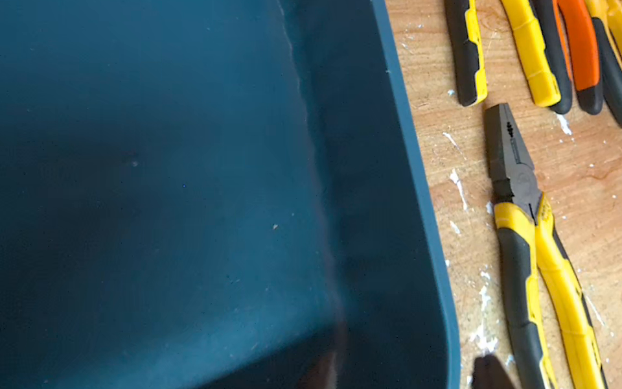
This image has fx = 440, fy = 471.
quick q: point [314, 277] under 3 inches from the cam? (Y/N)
N
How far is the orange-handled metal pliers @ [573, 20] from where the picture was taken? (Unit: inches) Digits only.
10.4
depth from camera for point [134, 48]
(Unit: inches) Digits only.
7.1
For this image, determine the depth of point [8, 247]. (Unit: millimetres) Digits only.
163
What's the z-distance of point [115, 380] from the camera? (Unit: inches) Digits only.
6.7
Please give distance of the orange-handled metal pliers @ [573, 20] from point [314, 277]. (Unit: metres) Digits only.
0.242
